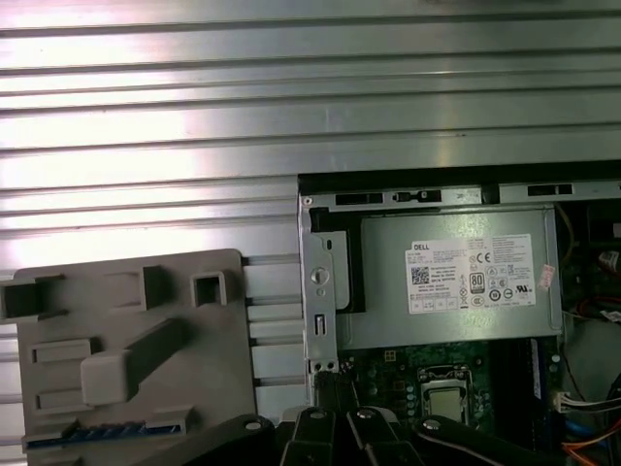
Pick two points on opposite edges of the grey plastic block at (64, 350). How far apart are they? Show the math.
Real span ~ 5.5 cm
Edge pixels: (31, 354), (90, 347)
Apparent span = sqrt((90 - 31)**2 + (354 - 347)**2) = 59 px
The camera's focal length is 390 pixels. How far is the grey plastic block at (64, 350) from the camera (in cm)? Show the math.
Distance from the camera = focal length * real span / apparent span = 390 * 5.5 / 59 = 36.4 cm
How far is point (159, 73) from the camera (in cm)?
38.1
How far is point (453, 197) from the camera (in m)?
0.218
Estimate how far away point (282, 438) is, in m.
0.108
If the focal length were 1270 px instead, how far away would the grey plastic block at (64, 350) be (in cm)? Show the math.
Distance from the camera = focal length * real span / apparent span = 1270 * 5.5 / 59 = 118.4 cm
